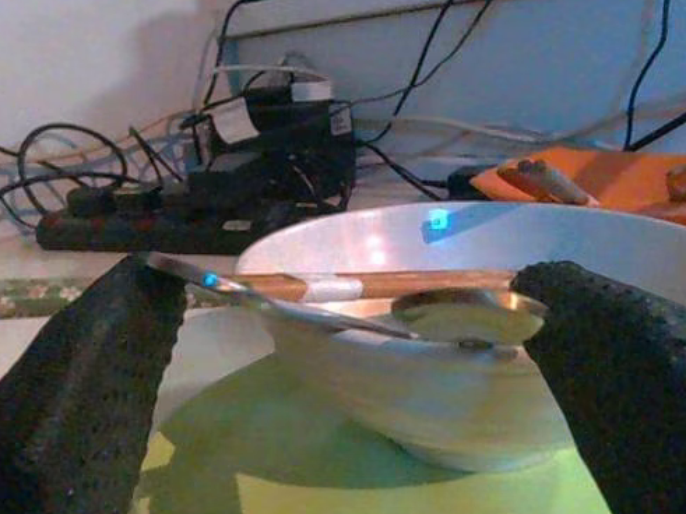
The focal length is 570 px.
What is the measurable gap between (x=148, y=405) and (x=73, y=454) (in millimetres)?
20

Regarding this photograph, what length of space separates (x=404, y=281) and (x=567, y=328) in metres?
0.099

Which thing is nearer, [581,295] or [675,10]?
[581,295]

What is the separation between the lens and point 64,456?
6.1cm

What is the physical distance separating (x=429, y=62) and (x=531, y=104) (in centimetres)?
11.8

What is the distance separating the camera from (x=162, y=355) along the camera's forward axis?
91mm

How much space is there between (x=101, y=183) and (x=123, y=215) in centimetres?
10.1

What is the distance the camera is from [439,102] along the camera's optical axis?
0.610 metres

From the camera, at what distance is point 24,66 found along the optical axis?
0.546 metres

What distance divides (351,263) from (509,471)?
11.0cm

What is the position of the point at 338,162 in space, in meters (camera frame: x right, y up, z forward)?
(-0.006, 0.105, 0.627)

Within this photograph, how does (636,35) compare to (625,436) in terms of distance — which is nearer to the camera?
(625,436)

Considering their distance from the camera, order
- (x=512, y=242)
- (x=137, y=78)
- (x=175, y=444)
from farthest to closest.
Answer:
(x=137, y=78) → (x=512, y=242) → (x=175, y=444)

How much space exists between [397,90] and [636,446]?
60.3cm

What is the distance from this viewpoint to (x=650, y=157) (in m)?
0.424

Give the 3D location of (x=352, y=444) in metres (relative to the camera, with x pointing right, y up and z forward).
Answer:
(0.003, -0.065, 0.197)

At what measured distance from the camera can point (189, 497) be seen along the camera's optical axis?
0.561ft

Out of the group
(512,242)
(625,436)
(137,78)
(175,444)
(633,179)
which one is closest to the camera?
(625,436)

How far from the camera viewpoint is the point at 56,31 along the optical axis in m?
0.570

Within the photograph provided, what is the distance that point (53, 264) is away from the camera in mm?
472

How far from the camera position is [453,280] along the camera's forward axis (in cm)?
20.1

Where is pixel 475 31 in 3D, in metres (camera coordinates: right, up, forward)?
(0.131, 0.225, 0.564)

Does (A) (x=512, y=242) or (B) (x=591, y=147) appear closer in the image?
(A) (x=512, y=242)
